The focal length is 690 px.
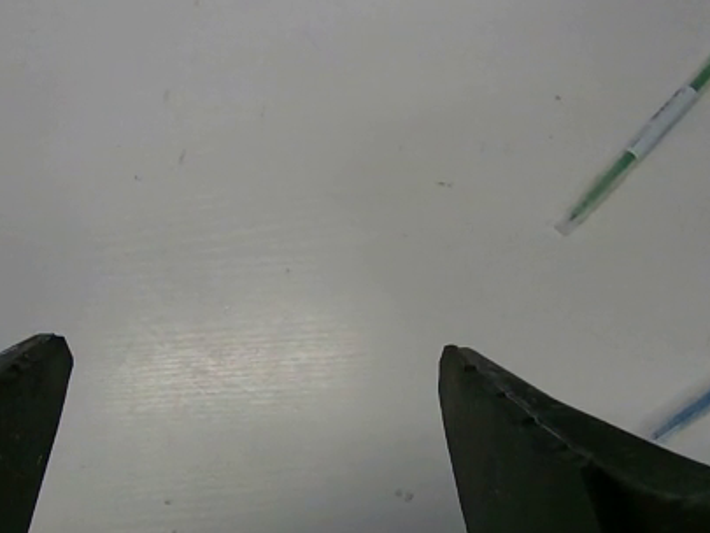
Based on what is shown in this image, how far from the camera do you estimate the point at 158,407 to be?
34.2 centimetres

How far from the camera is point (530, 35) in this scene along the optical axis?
0.39 m

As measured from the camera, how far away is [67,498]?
331mm

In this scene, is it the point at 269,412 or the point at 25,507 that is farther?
the point at 269,412

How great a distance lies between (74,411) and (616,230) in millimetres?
293

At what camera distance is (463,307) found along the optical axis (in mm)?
356

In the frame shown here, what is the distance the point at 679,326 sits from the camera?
35.6 cm

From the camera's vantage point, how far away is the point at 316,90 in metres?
0.38

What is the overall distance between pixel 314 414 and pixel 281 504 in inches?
1.83

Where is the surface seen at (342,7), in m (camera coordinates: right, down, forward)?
(-0.008, -0.146, 0.392)

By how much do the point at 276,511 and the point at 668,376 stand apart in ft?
0.66

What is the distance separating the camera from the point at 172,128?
37.5 cm

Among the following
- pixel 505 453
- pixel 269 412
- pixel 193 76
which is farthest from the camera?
pixel 193 76

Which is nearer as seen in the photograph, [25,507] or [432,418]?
[25,507]

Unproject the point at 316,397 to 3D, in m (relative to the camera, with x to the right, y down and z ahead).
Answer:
(-0.020, 0.066, 0.345)

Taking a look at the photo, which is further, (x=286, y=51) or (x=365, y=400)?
(x=286, y=51)

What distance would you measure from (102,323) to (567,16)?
30.1 cm

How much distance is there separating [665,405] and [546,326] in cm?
6.6

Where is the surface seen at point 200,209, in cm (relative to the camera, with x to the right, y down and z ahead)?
(-8.3, -3.1, 36.5)

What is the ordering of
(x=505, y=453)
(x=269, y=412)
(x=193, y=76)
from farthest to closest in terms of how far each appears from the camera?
(x=193, y=76), (x=269, y=412), (x=505, y=453)

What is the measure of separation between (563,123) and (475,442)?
289 mm

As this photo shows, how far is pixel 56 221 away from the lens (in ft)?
1.19

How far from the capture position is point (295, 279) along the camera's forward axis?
1.174 feet
